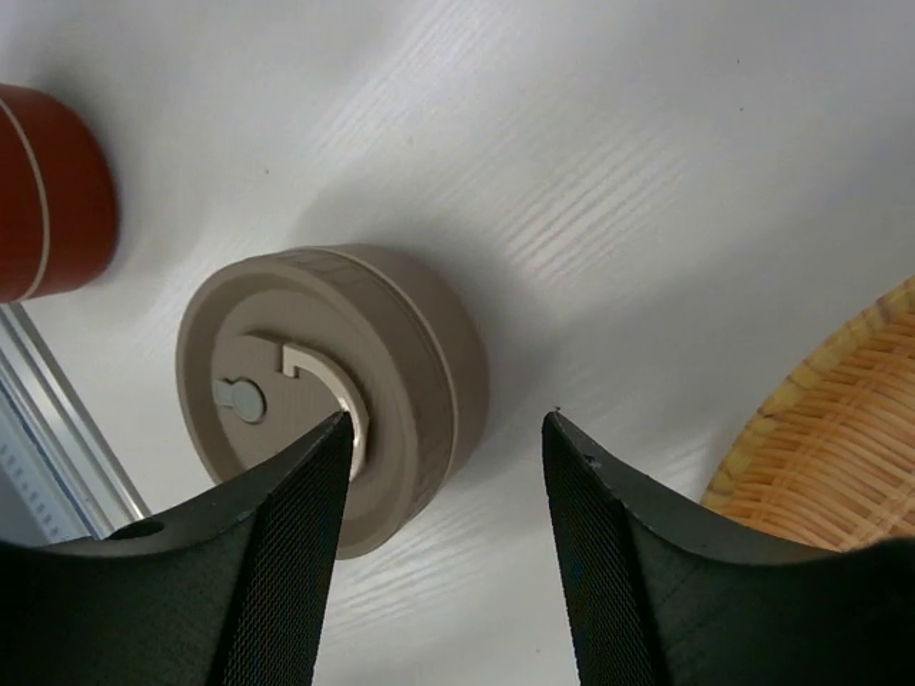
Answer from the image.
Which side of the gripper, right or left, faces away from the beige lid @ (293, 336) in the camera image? Right
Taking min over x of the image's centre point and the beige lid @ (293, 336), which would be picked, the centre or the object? The object
